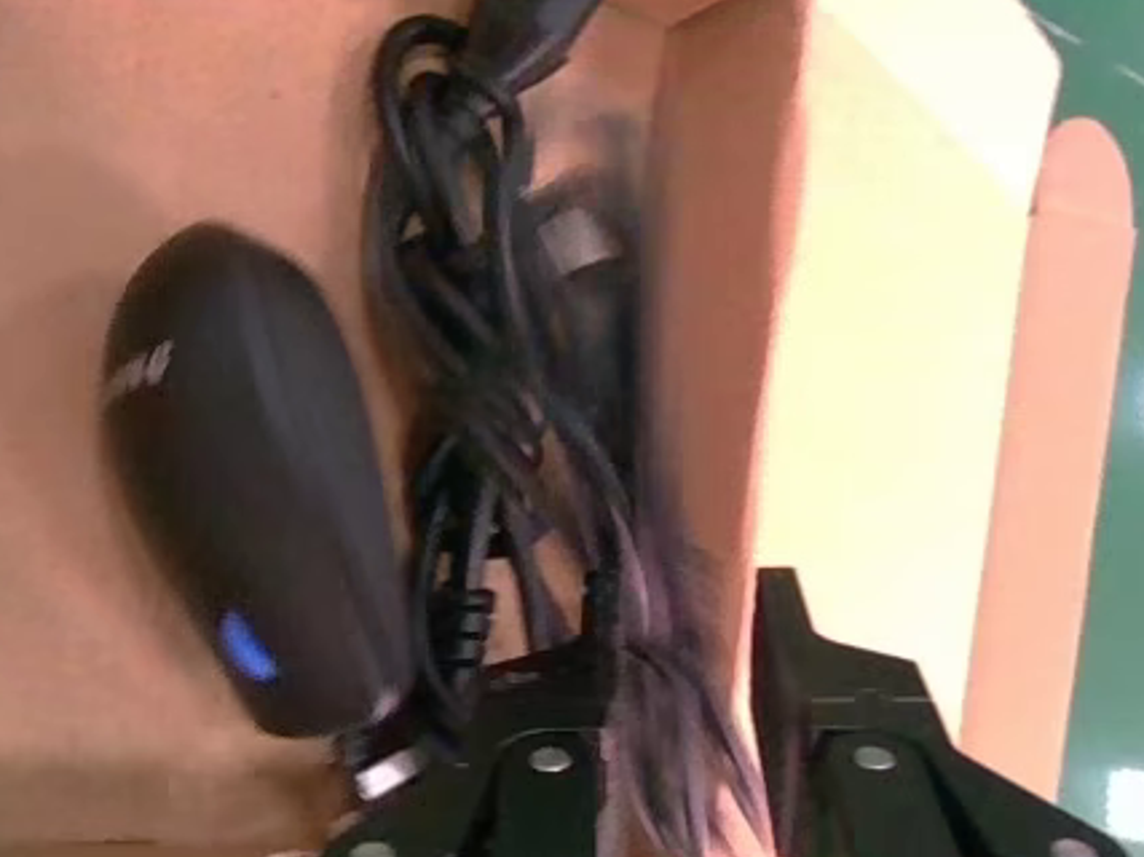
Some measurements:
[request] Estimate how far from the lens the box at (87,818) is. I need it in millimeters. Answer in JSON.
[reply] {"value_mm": 254}
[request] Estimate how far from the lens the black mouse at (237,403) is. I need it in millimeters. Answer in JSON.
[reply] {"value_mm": 218}
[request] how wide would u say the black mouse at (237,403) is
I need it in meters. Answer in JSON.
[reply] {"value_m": 0.047}
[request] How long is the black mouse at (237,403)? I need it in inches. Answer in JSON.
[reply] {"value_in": 4.0}
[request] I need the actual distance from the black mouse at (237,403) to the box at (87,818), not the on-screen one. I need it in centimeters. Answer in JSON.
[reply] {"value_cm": 10.2}
